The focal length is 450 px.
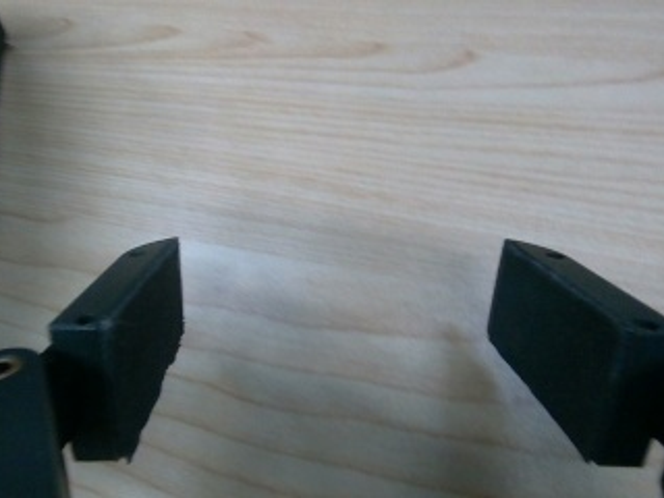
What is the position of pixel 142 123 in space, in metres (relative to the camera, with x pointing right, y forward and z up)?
(-0.067, 0.154, 0.045)

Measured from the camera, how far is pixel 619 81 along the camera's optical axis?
15.9 centimetres

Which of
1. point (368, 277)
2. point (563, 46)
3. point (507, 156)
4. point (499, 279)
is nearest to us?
point (499, 279)

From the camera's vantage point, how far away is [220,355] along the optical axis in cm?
11.3

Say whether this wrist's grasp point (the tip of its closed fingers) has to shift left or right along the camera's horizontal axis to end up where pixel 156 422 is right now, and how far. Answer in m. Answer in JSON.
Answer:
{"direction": "left", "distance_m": 0.041}

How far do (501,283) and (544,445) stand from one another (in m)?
0.040

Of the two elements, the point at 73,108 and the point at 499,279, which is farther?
the point at 73,108

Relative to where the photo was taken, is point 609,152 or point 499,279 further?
point 609,152

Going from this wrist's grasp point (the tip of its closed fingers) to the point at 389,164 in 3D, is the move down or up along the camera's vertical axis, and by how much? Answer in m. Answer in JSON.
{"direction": "up", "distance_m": 0.033}

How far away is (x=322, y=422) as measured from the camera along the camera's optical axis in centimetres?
10.6

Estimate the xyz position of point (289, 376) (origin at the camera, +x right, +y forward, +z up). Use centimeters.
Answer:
(-1.1, 11.1, -3.2)

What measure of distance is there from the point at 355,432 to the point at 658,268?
3.57 inches

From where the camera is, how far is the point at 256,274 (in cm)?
12.5

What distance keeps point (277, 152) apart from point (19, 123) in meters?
0.098

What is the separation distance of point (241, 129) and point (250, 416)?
9.3 cm

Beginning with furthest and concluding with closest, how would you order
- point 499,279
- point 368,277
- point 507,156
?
1. point 507,156
2. point 368,277
3. point 499,279

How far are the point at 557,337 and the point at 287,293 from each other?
0.066 metres

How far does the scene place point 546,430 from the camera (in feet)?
0.348

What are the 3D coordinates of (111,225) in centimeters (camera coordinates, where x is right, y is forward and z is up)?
(-6.8, 13.3, 0.7)

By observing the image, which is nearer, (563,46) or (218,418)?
(218,418)

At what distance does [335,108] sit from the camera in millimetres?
156

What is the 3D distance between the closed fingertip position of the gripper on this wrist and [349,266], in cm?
1.4

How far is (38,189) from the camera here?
0.461 ft

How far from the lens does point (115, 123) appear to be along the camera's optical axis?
155mm

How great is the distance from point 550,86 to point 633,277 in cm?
7.2

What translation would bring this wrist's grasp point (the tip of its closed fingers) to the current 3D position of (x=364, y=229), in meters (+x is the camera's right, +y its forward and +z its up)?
(0.010, 0.019, 0.012)

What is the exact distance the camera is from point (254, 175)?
0.142m
